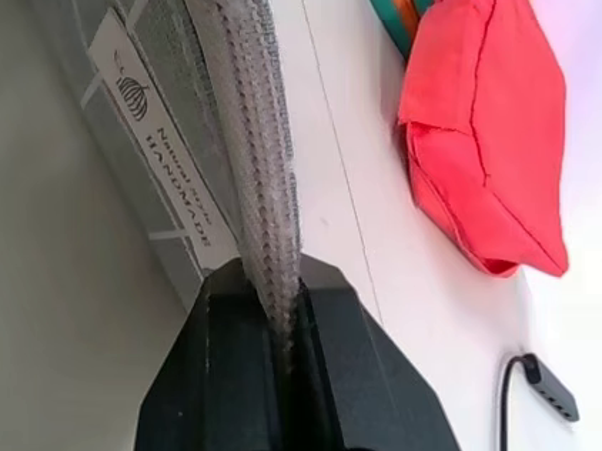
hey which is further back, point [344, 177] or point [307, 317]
point [344, 177]

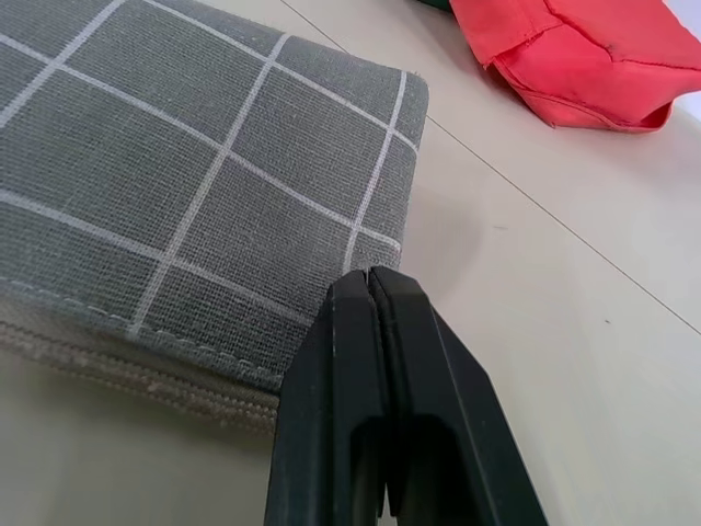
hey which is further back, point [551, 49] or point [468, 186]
point [551, 49]

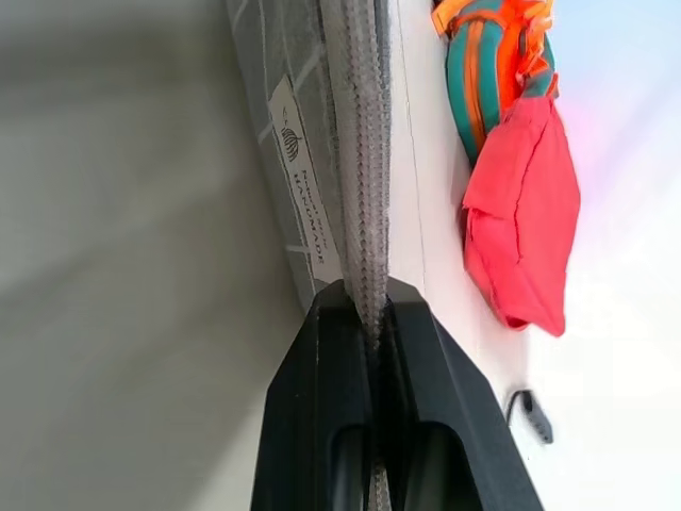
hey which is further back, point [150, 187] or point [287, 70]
point [150, 187]

